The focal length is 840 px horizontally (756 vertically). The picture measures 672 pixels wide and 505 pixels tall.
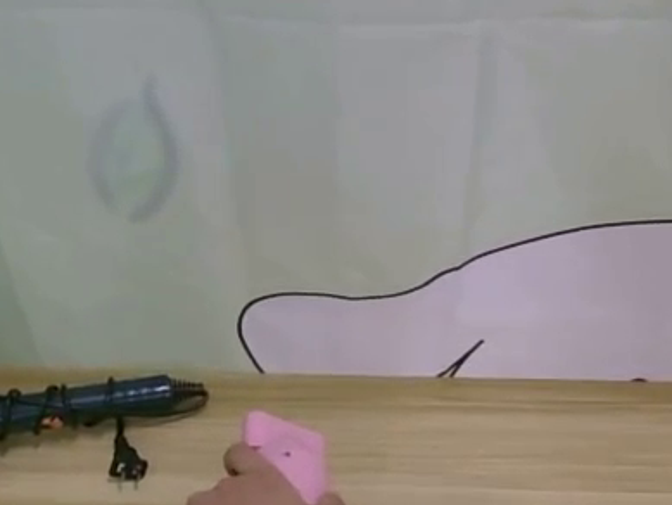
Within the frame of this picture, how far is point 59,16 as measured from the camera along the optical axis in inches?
21.67

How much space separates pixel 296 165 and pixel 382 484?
0.265 meters

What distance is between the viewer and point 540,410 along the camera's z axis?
695 millimetres

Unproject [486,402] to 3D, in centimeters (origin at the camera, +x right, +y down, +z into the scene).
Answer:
(12.4, 13.9, 69.7)

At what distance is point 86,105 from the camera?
584mm

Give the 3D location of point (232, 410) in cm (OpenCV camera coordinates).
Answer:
(-8.6, 14.5, 68.7)

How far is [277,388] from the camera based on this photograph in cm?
70.9

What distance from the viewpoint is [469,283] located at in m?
0.670

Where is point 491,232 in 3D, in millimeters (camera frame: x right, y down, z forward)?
(114, -15, 638)

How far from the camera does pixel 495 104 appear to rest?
58.1 centimetres

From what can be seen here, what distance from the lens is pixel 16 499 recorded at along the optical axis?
602 mm

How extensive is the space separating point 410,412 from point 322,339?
0.101m

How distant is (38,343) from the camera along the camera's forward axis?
0.707m

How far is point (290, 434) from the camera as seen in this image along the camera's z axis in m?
0.605
